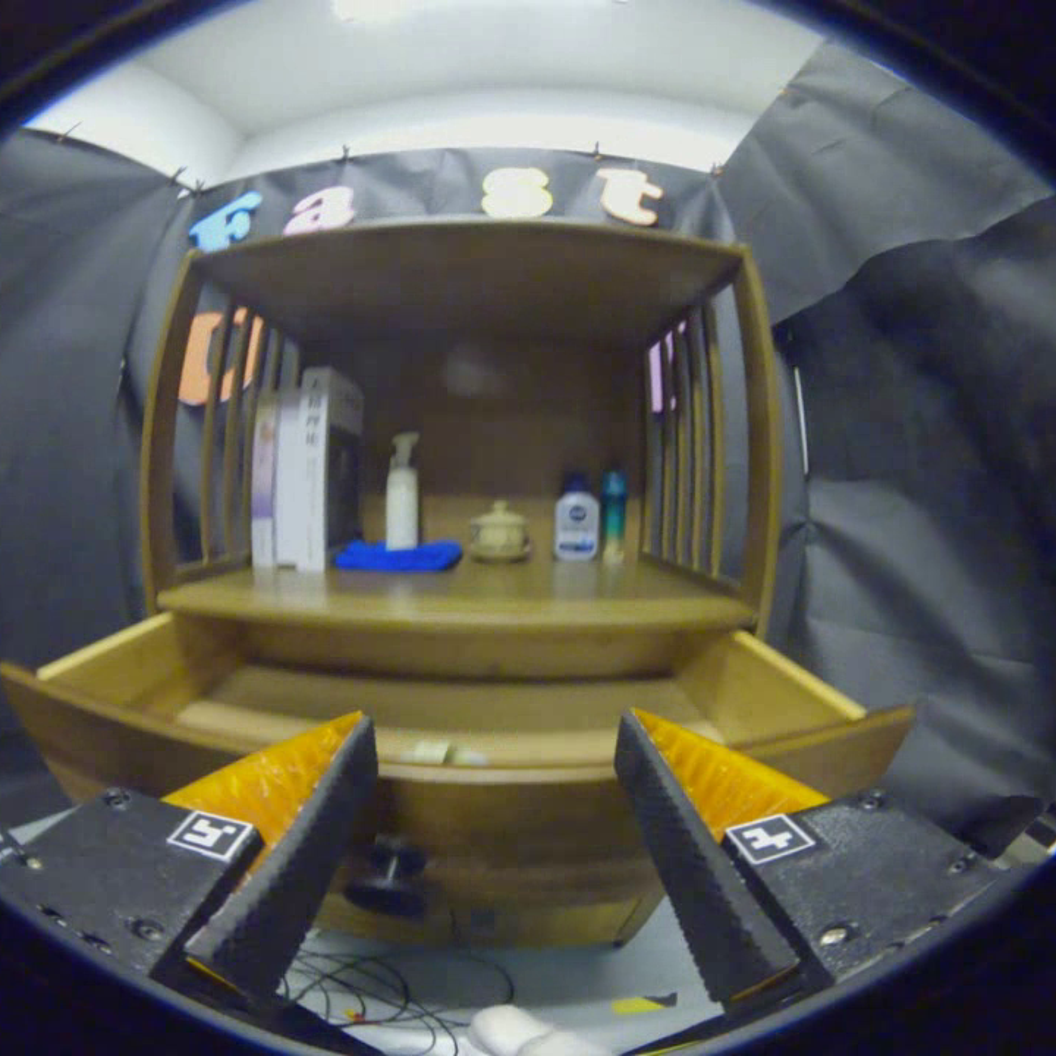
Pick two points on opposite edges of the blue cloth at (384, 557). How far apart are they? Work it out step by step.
Physical size: about 15.4 cm
Edges: (334, 559), (461, 556)
Size in pixels = sqrt((461 - 334)^2 + (559 - 556)^2) = 127 px
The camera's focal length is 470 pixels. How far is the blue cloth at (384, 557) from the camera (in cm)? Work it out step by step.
Distance from the camera = focal length * physical size / size in pixels = 470 * 15.4 / 127 = 57.0 cm
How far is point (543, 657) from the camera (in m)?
0.47
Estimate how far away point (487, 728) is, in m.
0.38
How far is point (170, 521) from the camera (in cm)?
35.9
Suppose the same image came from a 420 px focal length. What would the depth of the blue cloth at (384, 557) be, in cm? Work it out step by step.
Distance from the camera = focal length * physical size / size in pixels = 420 * 15.4 / 127 = 50.9 cm
